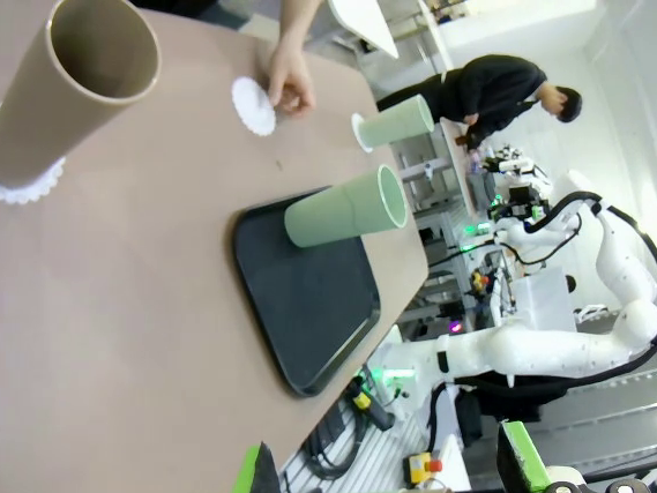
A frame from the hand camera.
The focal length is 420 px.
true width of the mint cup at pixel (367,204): 7 cm
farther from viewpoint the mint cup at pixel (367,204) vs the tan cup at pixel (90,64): the mint cup
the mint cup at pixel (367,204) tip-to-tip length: 17 cm
